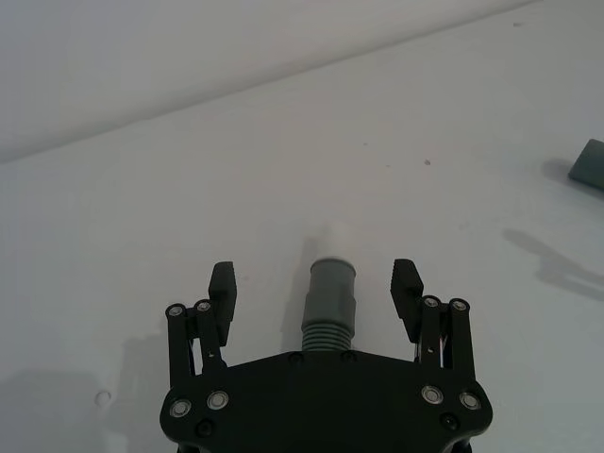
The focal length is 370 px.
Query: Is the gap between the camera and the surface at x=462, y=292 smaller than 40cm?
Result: Yep
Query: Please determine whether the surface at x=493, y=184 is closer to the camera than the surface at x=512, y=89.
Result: Yep
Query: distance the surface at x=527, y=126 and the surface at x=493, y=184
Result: About 8.7cm
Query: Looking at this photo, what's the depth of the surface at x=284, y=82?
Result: About 36.9cm
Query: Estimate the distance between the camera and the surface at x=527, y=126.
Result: About 31.2cm
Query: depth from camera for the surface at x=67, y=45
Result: About 29.4cm
